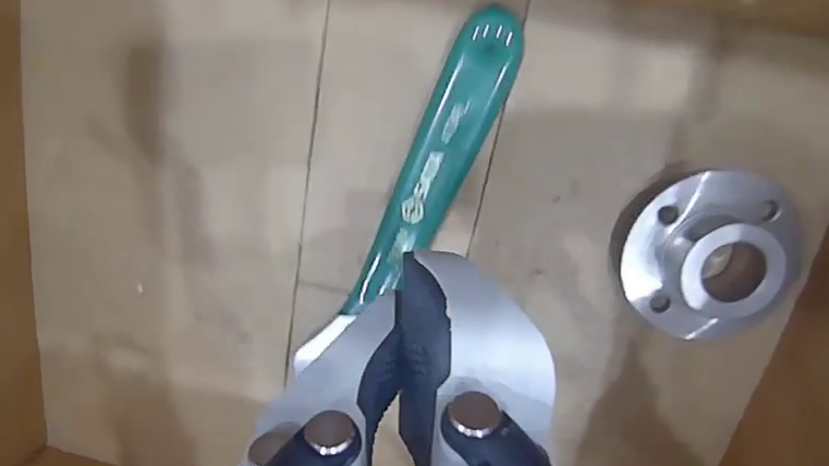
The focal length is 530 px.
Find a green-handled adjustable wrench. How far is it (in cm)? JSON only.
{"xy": [474, 85], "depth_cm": 16.1}
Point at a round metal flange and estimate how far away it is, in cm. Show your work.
Position in the image: (706, 292)
Endpoints: (620, 278), (800, 229)
Span in the image = sqrt((800 - 620)**2 + (278 - 229)**2) = 187 px
Physical span ~ 5.7 cm
Distance = focal length * physical span / span in the image = 530 * 5.7 / 187 = 16.2 cm
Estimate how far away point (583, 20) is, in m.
0.156
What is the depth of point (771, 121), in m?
0.156
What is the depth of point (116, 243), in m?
0.204
